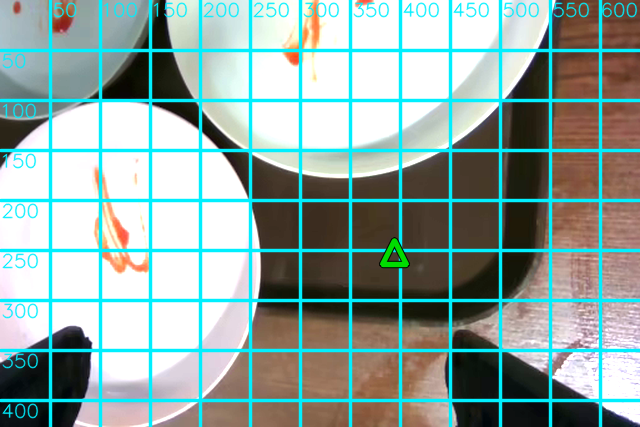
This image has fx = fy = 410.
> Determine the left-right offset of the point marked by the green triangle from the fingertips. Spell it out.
seventy-one millimetres right
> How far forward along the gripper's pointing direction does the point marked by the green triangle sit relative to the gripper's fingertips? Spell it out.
one hundred twenty-one millimetres
